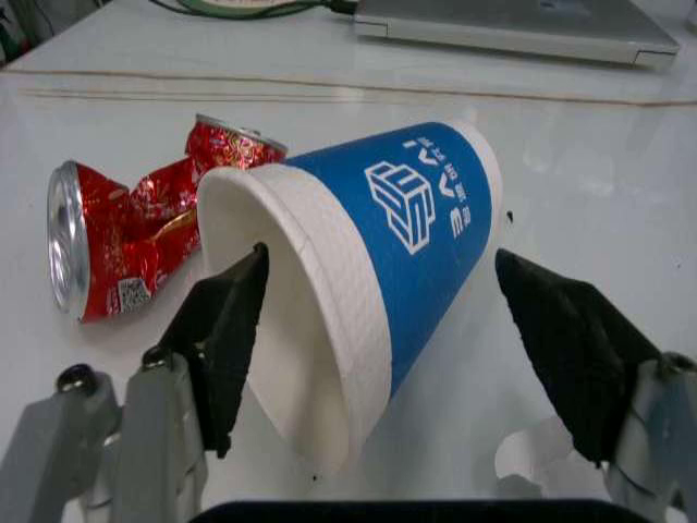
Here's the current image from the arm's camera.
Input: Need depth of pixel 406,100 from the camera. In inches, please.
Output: 11.7 inches
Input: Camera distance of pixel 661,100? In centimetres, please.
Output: 30.5 centimetres
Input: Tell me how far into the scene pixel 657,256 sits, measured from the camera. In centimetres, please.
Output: 20.1 centimetres
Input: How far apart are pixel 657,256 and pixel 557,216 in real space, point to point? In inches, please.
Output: 2.1 inches
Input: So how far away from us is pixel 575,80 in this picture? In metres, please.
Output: 0.322 metres
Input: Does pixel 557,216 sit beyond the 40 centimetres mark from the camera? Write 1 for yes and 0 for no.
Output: 0
